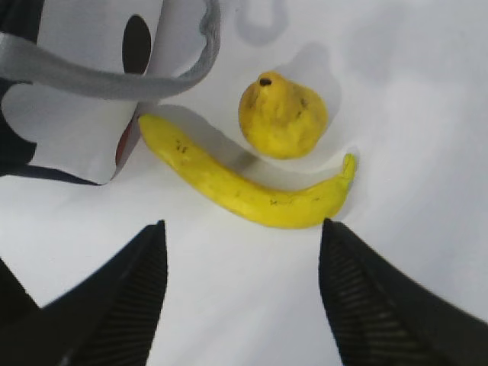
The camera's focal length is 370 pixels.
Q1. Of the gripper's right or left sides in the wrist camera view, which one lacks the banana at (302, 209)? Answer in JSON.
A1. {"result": "left"}

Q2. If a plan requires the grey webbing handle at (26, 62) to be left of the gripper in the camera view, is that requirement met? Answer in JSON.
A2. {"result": "yes"}

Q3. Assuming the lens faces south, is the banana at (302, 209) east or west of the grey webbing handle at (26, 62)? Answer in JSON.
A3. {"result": "west"}

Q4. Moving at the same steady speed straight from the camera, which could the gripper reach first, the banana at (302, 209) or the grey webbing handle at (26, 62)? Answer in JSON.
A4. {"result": "the grey webbing handle"}

